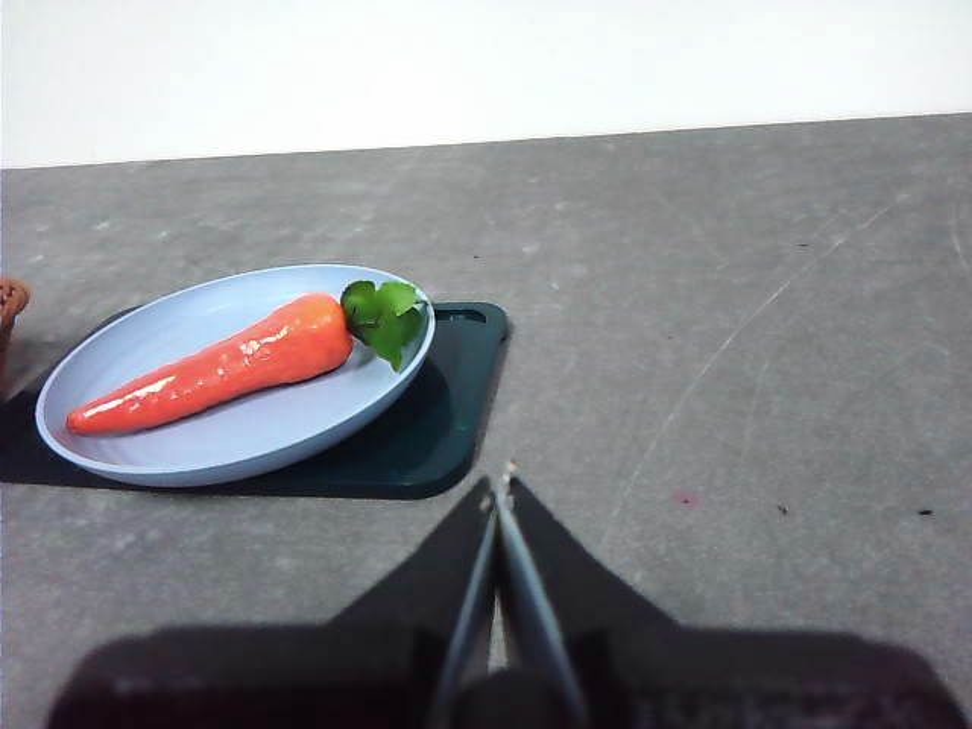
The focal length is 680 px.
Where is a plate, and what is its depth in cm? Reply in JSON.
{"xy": [265, 432], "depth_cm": 33.4}
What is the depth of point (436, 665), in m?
0.07
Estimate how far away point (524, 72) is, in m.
0.69
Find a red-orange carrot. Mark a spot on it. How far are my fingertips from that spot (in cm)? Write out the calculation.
Where the fingertips would meet: at (503, 526), depth ≈ 12.3 cm
Red-orange carrot: at (295, 345), depth ≈ 34.7 cm
Forward = object depth − fingertip depth = 34.7 − 12.3 = 22.4 cm
Right of the fingertips ≈ -10.4 cm
Down from the fingertips ≈ -3.8 cm
Distance = √(forward² + right² + down²) = √(22.4² + (-10.4)² + (-3.8)²) = 25.0 cm
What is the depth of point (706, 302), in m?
0.41
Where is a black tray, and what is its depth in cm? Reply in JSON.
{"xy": [416, 451], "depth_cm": 31.3}
